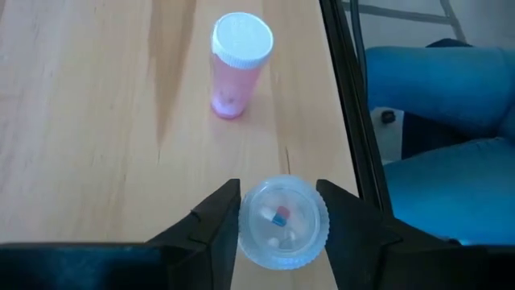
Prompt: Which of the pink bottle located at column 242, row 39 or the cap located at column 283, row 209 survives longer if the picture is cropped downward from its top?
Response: The cap

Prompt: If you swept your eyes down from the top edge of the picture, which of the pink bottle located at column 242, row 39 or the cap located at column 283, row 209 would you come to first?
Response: The pink bottle

